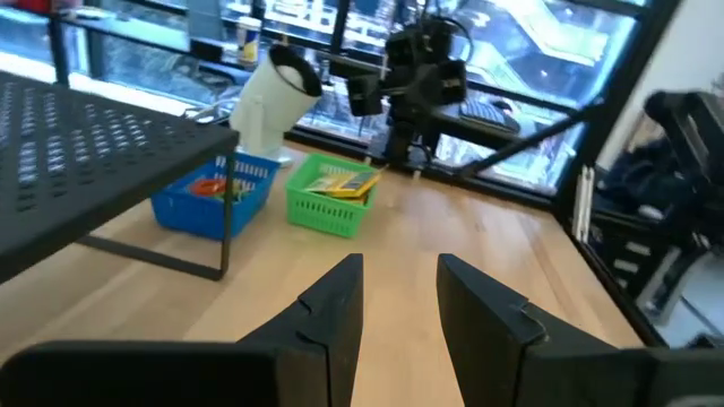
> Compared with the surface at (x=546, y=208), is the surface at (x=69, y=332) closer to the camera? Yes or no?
yes
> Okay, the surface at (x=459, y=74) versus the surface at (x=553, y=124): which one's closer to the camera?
surface at (x=459, y=74)
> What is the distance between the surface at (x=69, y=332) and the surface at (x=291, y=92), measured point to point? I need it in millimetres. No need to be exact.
415
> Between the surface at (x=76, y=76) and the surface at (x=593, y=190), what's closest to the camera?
surface at (x=593, y=190)
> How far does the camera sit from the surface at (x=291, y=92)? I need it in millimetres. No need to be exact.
568
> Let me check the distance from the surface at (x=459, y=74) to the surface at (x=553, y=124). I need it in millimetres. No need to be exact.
291
